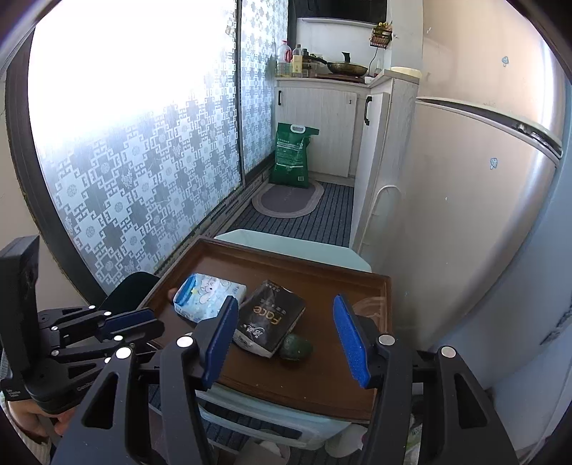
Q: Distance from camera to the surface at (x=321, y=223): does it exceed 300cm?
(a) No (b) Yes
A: a
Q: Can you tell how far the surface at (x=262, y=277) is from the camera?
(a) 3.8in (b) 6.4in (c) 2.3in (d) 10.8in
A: d
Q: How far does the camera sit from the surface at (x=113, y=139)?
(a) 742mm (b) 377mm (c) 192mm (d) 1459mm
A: b
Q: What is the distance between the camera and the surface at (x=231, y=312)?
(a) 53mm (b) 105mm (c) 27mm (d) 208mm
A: b
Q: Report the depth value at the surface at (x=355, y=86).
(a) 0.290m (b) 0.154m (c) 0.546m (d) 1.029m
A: d
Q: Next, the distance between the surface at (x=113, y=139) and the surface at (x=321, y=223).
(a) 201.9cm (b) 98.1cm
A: b
